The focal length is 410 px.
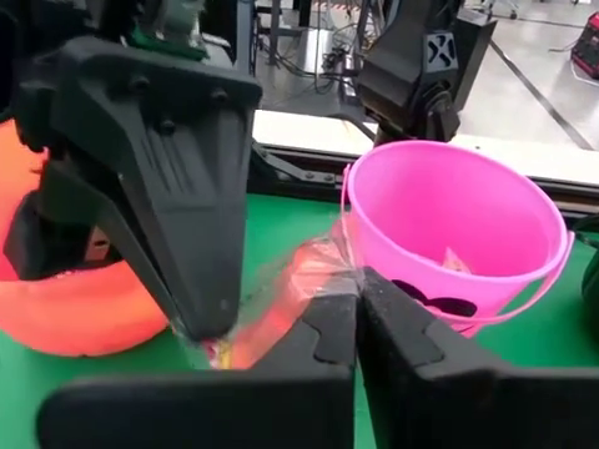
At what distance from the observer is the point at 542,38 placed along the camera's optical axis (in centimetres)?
399.8

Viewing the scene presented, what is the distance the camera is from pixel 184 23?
0.400 ft

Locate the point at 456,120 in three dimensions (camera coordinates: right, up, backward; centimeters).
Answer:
(14.4, 9.6, -36.7)

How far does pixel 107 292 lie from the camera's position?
0.691 ft

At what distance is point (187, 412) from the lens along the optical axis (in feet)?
0.11

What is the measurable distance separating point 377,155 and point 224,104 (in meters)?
0.20

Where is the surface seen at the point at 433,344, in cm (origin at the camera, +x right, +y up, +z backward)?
(2.2, -2.0, -6.5)

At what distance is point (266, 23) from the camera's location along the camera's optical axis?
8.615 ft

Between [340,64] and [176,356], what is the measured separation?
95.91 inches

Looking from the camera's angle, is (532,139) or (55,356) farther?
(532,139)

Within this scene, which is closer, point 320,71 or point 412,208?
point 412,208

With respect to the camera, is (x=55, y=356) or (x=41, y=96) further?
(x=55, y=356)

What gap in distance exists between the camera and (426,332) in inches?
2.74

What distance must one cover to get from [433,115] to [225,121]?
0.890ft

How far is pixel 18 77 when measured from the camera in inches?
5.18

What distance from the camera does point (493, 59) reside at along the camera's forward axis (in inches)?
133.85

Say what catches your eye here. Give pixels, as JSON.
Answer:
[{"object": "packet", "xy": [310, 277]}]
